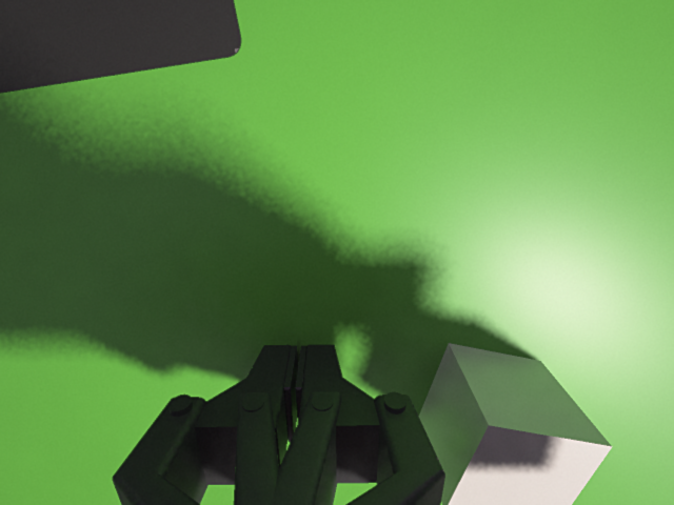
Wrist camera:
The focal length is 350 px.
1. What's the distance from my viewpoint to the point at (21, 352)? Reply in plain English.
3.8 inches.
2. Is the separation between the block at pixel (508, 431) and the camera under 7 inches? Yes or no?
yes
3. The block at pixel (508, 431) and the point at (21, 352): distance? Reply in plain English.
It's about 4.9 inches.
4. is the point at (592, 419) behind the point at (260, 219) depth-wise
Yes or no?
yes
